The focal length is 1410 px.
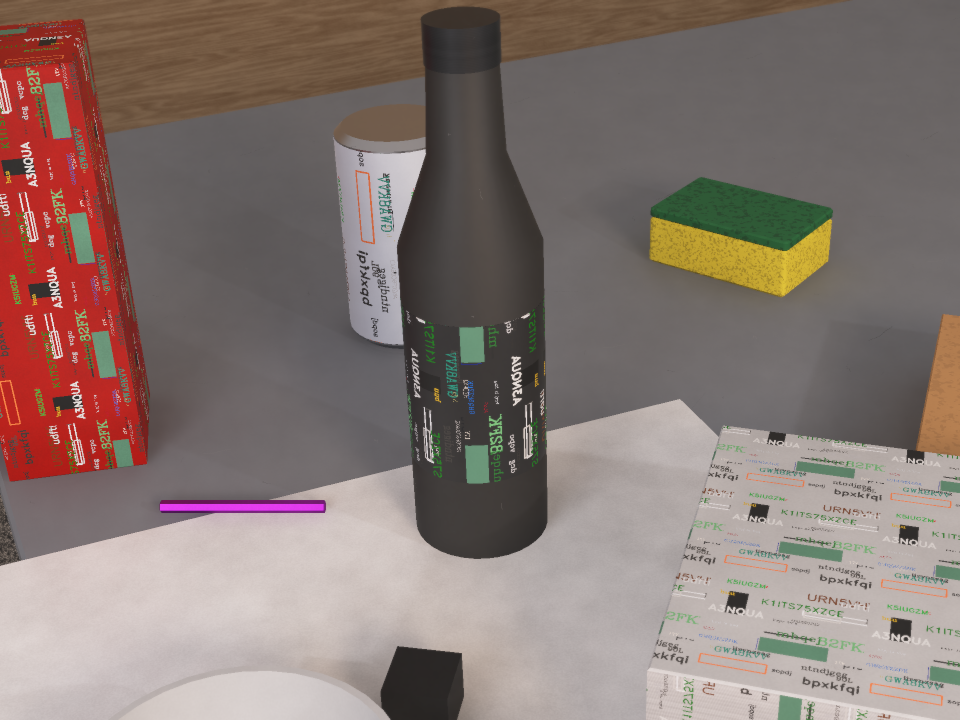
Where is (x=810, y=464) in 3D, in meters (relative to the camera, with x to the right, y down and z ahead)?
(0.132, 0.042, 0.565)

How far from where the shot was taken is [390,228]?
2.445 feet

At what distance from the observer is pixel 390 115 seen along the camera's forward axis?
76.0 cm

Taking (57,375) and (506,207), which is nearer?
(506,207)

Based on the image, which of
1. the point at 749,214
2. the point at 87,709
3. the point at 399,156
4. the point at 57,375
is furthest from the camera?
the point at 749,214

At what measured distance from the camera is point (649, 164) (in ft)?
3.32

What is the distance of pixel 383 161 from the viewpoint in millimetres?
727

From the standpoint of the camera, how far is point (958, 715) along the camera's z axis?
1.446 feet

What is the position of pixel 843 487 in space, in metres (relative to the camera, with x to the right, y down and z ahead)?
(0.142, 0.050, 0.550)

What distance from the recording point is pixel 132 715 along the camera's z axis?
1.608ft

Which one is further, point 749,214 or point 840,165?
point 840,165

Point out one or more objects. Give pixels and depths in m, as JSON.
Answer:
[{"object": "block", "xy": [423, 685], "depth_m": 0.517}]

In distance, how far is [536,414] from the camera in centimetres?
59.7

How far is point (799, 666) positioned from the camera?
0.46m

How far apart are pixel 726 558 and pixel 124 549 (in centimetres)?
27.6

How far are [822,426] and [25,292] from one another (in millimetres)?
386

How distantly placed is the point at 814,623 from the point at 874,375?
289 mm

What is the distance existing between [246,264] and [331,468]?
0.807 ft
